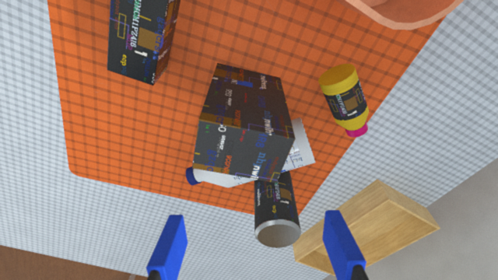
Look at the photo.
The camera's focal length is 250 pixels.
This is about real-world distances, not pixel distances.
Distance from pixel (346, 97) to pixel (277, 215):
7.0 in
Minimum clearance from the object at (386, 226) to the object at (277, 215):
5.2 in
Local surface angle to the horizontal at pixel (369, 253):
90 deg
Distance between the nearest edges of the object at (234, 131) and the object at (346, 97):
1.9 in
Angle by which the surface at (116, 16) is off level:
0 deg
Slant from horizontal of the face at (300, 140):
41 deg
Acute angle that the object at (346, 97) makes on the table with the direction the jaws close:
62 deg
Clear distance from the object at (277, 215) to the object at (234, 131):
3.8 in
